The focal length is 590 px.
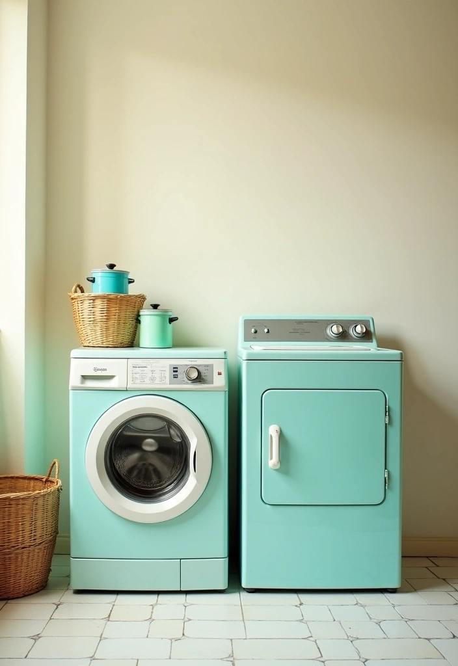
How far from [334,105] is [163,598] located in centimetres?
222

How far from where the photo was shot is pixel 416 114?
273 cm

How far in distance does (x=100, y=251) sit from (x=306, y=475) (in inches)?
53.1

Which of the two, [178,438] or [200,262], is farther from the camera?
[200,262]

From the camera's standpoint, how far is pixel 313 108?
107 inches

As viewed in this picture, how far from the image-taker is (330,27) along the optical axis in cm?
271

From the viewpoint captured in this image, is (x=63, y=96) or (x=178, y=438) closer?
(x=178, y=438)

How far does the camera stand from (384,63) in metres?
2.73

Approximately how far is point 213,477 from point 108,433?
427mm

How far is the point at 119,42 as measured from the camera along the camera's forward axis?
8.80 ft

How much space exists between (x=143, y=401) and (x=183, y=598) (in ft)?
2.46

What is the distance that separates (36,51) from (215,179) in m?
0.93

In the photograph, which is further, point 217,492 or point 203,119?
point 203,119

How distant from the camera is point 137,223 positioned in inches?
106

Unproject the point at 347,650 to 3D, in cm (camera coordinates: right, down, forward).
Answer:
(37, 99, 184)

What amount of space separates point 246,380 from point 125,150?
1237 mm

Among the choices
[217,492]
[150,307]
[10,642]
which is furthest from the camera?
[150,307]

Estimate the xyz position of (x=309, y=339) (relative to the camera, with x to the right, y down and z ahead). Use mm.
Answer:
(351, 27, 2564)

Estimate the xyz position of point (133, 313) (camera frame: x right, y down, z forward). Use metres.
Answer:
(-0.39, -0.08, 2.43)

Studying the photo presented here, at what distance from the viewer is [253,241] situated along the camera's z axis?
2.71 meters

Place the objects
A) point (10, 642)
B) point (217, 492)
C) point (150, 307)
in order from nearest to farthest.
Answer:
point (10, 642)
point (217, 492)
point (150, 307)

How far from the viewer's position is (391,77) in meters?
2.73

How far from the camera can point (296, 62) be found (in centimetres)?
271
